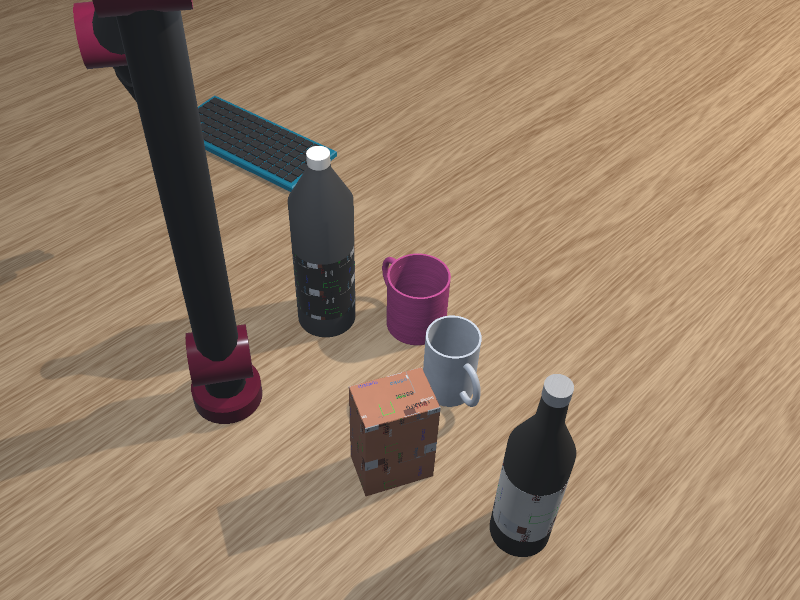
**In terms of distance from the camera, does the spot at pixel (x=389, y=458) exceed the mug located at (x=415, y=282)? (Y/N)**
N

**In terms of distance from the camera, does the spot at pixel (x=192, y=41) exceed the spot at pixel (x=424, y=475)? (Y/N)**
Y

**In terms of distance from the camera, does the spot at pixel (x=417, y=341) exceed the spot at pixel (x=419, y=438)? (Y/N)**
Y

